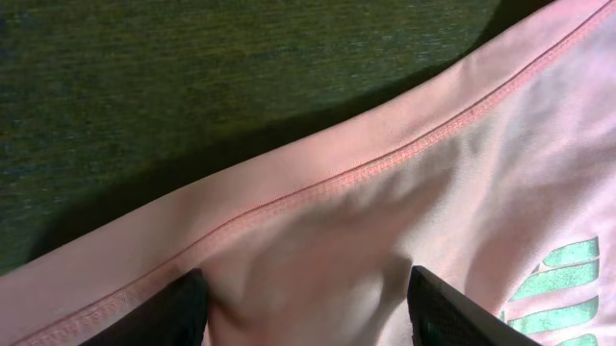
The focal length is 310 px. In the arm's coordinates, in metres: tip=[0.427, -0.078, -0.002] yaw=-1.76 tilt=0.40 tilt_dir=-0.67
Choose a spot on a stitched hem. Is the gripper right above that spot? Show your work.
Stitched hem: pixel (318, 187)
Spot straight below the gripper: (302, 275)
Error right in the picture ≈ 0.005 m
Error up in the picture ≈ 0.028 m
Picture right, in the arm's axes = (cos(yaw), sin(yaw)) = (cos(-1.76), sin(-1.76)) = (-0.188, -0.982)
Picture up, in the arm's axes = (-sin(yaw), cos(yaw)) = (0.982, -0.188)
Move = error right * picture right + error up * picture up = 0.005 * (-0.188, -0.982) + 0.028 * (0.982, -0.188) = (0.027, -0.010) m
Goal = tip + move = (0.427, -0.078) + (0.027, -0.010) = (0.454, -0.088) m
Distance to move = sqrt(0.027^2 + (-0.010)^2) = 0.029 m
Lined up (within 0.02 m)? 0.029 >= 0.02, so no
